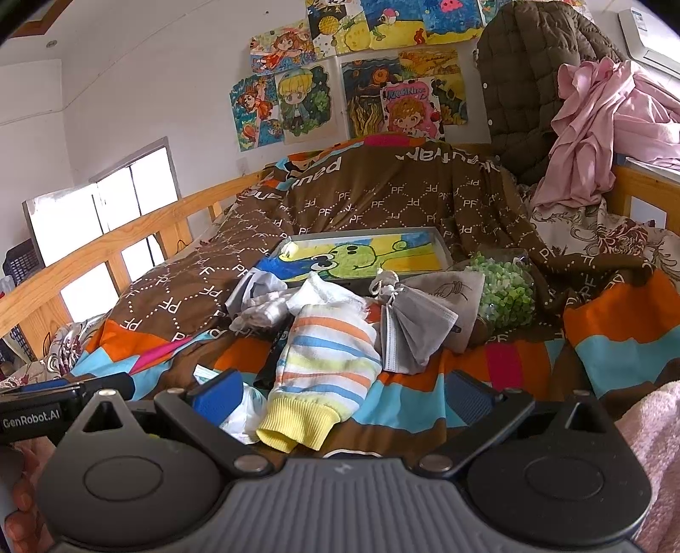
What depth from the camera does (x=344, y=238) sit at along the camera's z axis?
734 millimetres

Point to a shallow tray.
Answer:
(442, 249)

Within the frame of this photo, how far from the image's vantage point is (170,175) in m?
1.551

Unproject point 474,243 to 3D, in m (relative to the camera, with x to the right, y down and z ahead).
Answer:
(0.261, -0.103, 0.591)

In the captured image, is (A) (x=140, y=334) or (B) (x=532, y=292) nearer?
(B) (x=532, y=292)

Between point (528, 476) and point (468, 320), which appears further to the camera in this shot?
point (468, 320)

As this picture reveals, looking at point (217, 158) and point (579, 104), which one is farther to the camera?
point (217, 158)

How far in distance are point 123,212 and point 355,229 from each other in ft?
6.304

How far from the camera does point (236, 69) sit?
1196 millimetres

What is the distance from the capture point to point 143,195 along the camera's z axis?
5.524 feet

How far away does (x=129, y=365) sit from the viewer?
32.5 cm

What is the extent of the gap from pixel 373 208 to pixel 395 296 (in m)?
0.484

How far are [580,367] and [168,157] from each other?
1.953m

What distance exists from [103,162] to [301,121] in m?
1.528

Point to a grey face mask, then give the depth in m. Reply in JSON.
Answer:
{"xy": [412, 332], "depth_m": 0.362}

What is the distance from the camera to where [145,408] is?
7.4 cm

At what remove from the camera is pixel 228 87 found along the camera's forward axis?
1.250m

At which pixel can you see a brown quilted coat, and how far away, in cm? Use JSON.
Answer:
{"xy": [522, 85], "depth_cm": 68.5}

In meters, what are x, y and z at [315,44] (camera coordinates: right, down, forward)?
(-0.127, -1.120, 1.083)

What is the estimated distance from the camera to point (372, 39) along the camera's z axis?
3.378 ft

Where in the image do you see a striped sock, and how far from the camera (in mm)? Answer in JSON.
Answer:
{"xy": [327, 362], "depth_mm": 327}
